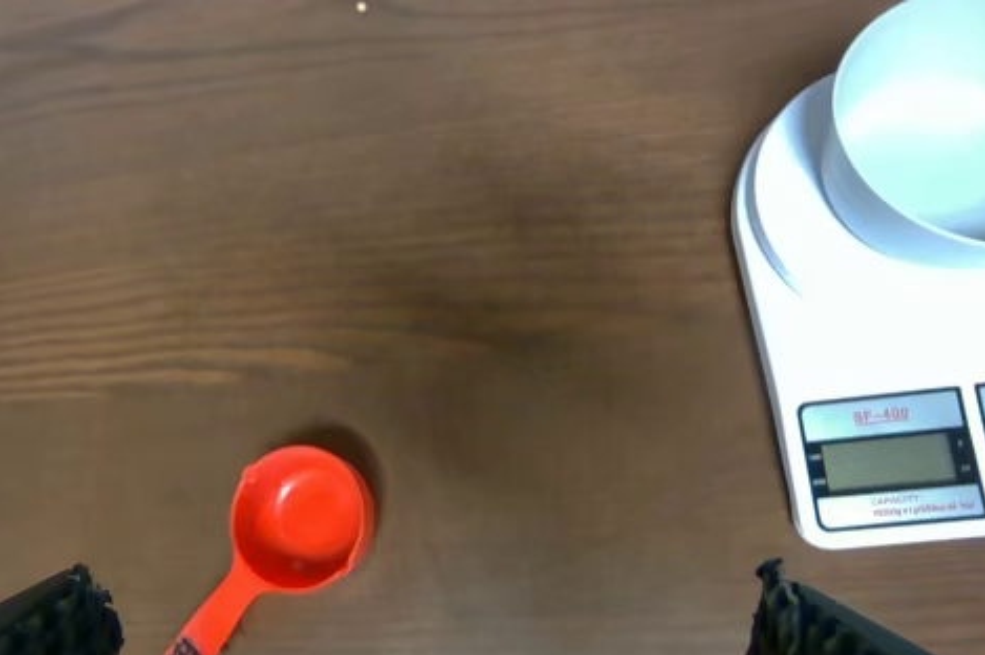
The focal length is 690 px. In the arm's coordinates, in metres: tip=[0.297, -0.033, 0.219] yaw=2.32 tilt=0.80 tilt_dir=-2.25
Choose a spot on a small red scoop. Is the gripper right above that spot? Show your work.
Small red scoop: pixel (303, 511)
Going straight down, the gripper lands at: (505, 614)
Error right in the picture ≈ -0.095 m
Error up in the picture ≈ 0.048 m
Picture right, in the arm's axes = (cos(yaw), sin(yaw)) = (cos(2.32), sin(2.32)) = (-0.681, 0.732)
Picture up, in the arm's axes = (-sin(yaw), cos(yaw)) = (-0.732, -0.681)
Move = error right · picture right + error up · picture up = -0.095 · (-0.681, 0.732) + 0.048 · (-0.732, -0.681) = (0.030, -0.102) m
Goal = tip + move = (0.297, -0.033) + (0.030, -0.102) = (0.327, -0.135) m
Distance to move = √(0.030² + (-0.102)²) = 0.106 m
Lined up (within 0.02 m)? 0.106 ≥ 0.02, so no
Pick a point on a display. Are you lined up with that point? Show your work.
Display: pixel (906, 460)
Going straight down, the gripper lands at: (505, 614)
Error right in the picture ≈ 0.172 m
Error up in the picture ≈ 0.063 m
Picture right, in the arm's axes = (cos(yaw), sin(yaw)) = (cos(2.32), sin(2.32)) = (-0.681, 0.732)
Picture up, in the arm's axes = (-sin(yaw), cos(yaw)) = (-0.732, -0.681)
Move = error right · picture right + error up · picture up = 0.172 · (-0.681, 0.732) + 0.063 · (-0.732, -0.681) = (-0.163, 0.083) m
Goal = tip + move = (0.297, -0.033) + (-0.163, 0.083) = (0.134, 0.050) m
Distance to move = √((-0.163)² + 0.083²) = 0.183 m
Lined up (within 0.02 m)? 0.183 ≥ 0.02, so no
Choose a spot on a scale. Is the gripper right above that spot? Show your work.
Scale: pixel (933, 357)
Going straight down, the gripper lands at: (505, 614)
Error right in the picture ≈ 0.189 m
Error up in the picture ≈ 0.106 m
Picture right, in the arm's axes = (cos(yaw), sin(yaw)) = (cos(2.32), sin(2.32)) = (-0.681, 0.732)
Picture up, in the arm's axes = (-sin(yaw), cos(yaw)) = (-0.732, -0.681)
Move = error right · picture right + error up · picture up = 0.189 · (-0.681, 0.732) + 0.106 · (-0.732, -0.681) = (-0.206, 0.066) m
Goal = tip + move = (0.297, -0.033) + (-0.206, 0.066) = (0.091, 0.033) m
Distance to move = √((-0.206)² + 0.066²) = 0.216 m
Lined up (within 0.02 m)? 0.216 ≥ 0.02, so no
